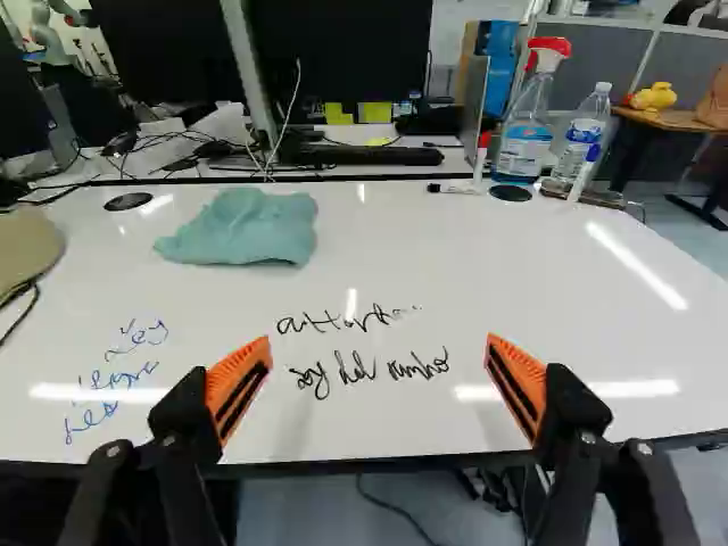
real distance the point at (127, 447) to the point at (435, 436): 0.19 metres
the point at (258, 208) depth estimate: 0.46 metres
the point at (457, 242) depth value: 0.44 metres
